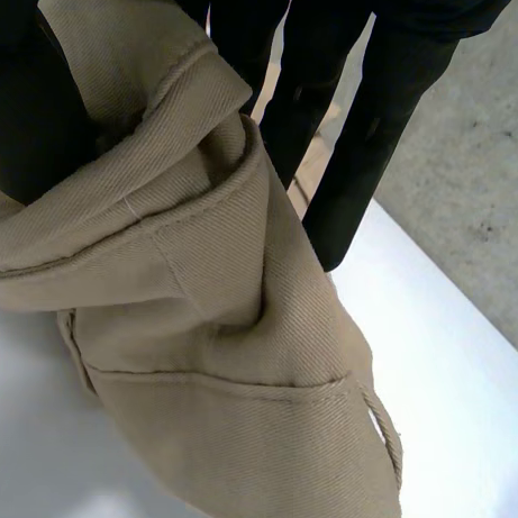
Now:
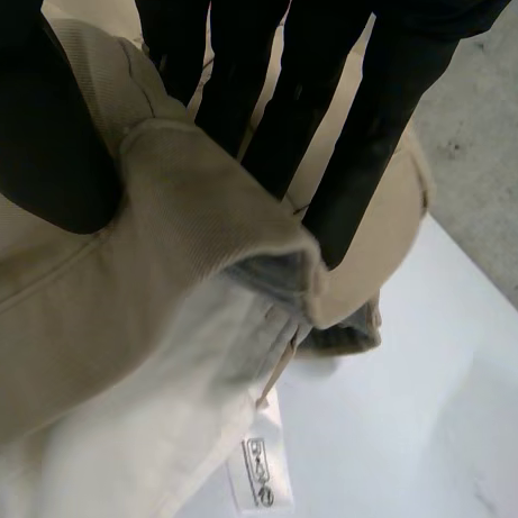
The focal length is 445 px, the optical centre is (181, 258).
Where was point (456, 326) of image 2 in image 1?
[503, 416]
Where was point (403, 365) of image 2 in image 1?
[452, 459]
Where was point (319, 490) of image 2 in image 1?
out of view
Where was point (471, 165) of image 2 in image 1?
[505, 247]
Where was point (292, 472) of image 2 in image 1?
out of view
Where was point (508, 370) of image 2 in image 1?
out of view
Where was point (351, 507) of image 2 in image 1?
out of view
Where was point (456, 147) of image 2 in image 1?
[489, 229]
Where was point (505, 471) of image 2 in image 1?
out of view
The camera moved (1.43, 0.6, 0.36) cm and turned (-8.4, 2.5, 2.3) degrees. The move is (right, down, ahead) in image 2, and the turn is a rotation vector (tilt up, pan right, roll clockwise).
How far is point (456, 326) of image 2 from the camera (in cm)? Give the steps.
Match in image 1: (503, 416)
Lens distortion: too large to triangulate
Depth by eye ≈ 41.4 cm
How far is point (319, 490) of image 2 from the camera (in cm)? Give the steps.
Match in image 1: out of view, so can't triangulate
Depth by eye ≈ 21.7 cm
